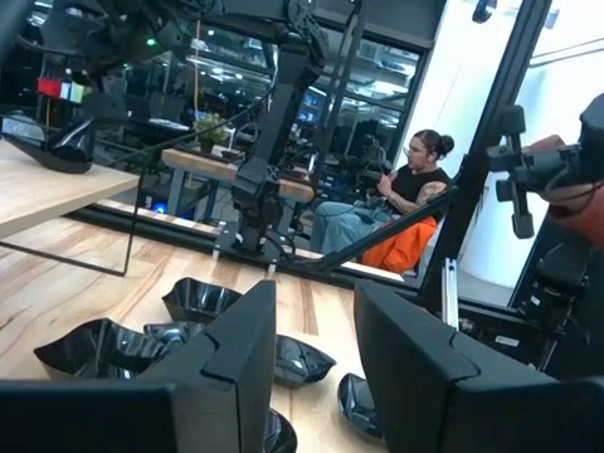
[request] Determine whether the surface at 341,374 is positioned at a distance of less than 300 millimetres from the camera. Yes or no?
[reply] no
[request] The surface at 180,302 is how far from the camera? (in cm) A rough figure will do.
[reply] 51 centimetres
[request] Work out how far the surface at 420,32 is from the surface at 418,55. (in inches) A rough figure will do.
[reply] 10 inches
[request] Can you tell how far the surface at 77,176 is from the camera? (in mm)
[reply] 453 millimetres
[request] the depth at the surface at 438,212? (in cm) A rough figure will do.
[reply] 79 centimetres
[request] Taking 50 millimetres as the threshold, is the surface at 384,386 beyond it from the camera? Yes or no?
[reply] yes
